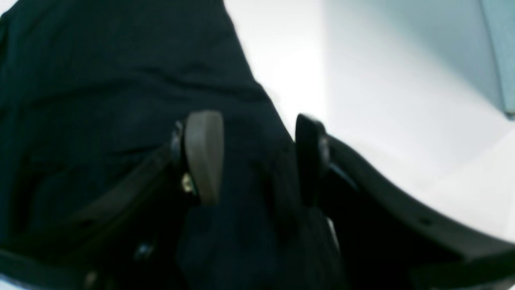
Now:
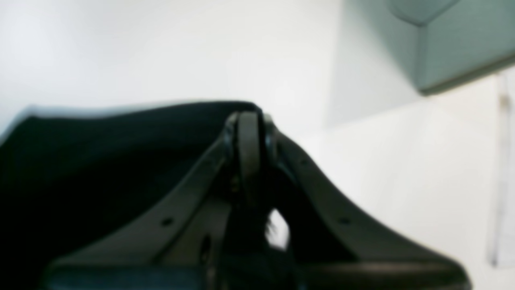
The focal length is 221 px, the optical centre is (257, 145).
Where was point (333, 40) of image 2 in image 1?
[330, 83]
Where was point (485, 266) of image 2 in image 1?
out of view
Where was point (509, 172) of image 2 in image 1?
out of view
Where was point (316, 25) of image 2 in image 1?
[294, 69]
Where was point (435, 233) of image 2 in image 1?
out of view
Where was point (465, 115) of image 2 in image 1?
out of view
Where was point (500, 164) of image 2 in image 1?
out of view
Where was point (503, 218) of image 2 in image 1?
out of view
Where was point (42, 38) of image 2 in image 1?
out of view
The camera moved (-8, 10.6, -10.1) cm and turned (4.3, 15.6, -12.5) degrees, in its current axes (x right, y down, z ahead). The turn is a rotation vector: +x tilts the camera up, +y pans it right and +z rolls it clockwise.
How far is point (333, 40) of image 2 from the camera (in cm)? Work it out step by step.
In image 1: (330, 83)
Lens distortion: small
Corrected for the turn = (330, 83) rotated by (-4.3, -15.6, 12.5) degrees = (276, 113)
Shift in y = 113 - 40 = 73 px
Pixels from centre = 113 - 145 = -32 px
Depth = (focal length * move down - pixels from centre * move ahead) / shift = (221 * 10.6 - (-32) * (-10.1)) / 73 = (2342.6 - 323.2) / 73 = 2019.4 / 73 = 27.7 cm
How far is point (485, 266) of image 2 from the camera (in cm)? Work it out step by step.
In image 1: out of view, so can't triangulate
Depth ~ 29.9 cm
